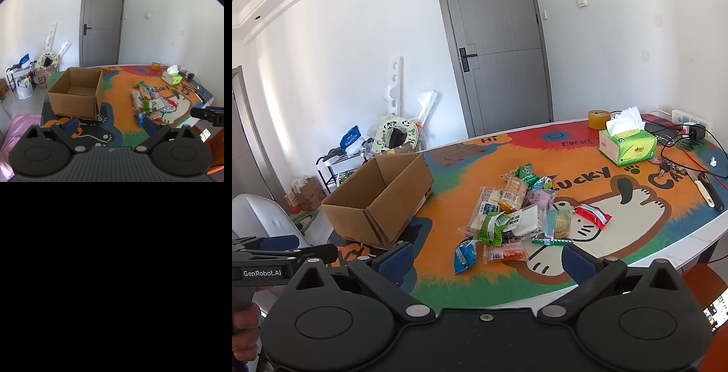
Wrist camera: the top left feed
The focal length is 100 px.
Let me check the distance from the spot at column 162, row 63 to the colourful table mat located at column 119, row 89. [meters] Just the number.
0.97
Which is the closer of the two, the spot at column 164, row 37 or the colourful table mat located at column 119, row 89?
colourful table mat located at column 119, row 89
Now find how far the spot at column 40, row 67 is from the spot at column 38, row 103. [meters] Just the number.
0.61
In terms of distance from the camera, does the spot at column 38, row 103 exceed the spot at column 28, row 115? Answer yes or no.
yes
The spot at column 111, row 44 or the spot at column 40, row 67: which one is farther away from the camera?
spot at column 111, row 44
